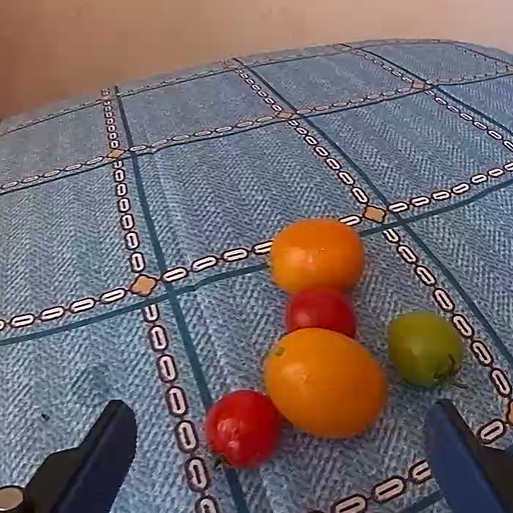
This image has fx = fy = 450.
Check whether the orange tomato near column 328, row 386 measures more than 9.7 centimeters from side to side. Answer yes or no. No
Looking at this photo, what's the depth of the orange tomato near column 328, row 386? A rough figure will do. 14 centimeters
